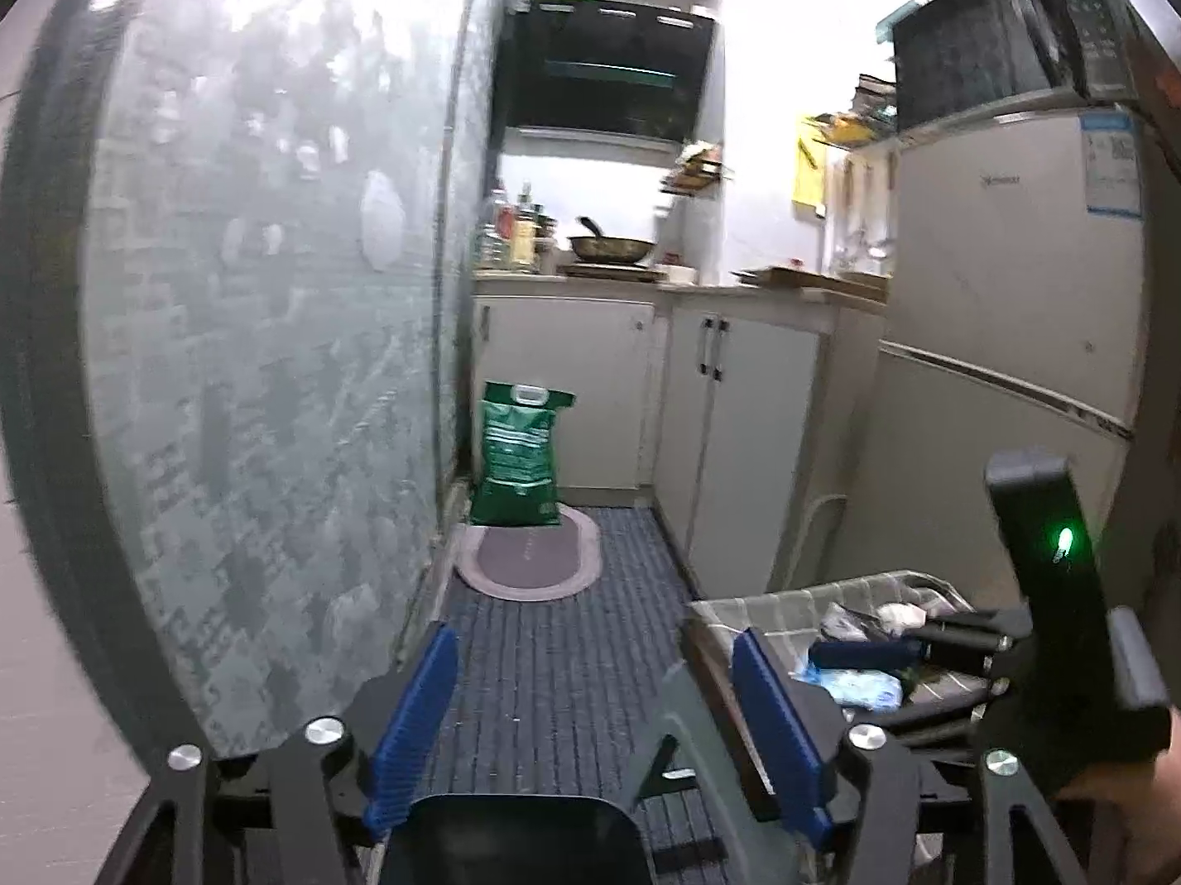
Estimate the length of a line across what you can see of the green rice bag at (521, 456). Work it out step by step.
True size ≈ 41.5 cm
Opposite edges: (515, 525), (529, 387)
Size in the image = √((529 − 515)² + (525 − 387)²) = 139 px
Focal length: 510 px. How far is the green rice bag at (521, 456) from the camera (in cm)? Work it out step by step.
Distance from the camera = focal length × true size ÷ size in the image = 510 × 41.5 ÷ 139 = 152.3 cm
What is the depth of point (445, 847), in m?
0.396
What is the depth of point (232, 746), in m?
0.274
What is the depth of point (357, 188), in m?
0.460
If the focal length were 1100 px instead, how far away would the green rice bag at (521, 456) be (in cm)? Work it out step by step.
Distance from the camera = focal length × true size ÷ size in the image = 1100 × 41.5 ÷ 139 = 328.4 cm
